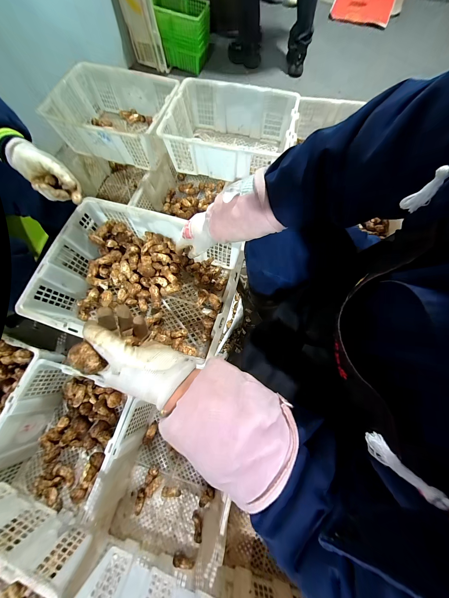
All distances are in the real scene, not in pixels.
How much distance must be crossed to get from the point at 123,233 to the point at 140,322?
459mm

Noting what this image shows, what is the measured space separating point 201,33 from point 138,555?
2550mm

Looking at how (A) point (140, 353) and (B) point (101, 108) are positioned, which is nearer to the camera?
(A) point (140, 353)

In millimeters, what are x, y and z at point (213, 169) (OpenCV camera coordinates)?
(-44, -536, 829)

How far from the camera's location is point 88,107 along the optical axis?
0.94m

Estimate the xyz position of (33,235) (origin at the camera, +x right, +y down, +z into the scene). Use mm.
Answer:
(-809, -270, 846)

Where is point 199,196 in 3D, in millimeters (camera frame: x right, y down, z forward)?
(-131, -548, 1064)

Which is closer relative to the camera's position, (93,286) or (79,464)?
(93,286)

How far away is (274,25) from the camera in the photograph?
1583 millimetres

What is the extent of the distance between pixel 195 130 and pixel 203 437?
122.7 cm

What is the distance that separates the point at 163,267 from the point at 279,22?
94.96 inches

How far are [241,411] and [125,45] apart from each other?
220.5 centimetres

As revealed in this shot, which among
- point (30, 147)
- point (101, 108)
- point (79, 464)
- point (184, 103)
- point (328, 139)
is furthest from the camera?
point (101, 108)

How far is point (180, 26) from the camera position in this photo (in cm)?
128.6

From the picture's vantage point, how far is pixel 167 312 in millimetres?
630

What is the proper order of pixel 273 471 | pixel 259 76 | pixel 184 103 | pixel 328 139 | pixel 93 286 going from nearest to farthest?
1. pixel 273 471
2. pixel 328 139
3. pixel 93 286
4. pixel 184 103
5. pixel 259 76

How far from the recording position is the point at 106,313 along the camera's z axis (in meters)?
0.27

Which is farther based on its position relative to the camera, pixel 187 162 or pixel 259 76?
pixel 259 76

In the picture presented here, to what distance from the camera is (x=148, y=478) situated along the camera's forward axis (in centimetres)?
67.3

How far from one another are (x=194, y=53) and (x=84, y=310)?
5.935 ft

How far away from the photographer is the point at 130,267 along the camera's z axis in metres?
0.60

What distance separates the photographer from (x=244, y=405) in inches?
8.82

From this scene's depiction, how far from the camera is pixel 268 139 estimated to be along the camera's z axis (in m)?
0.95
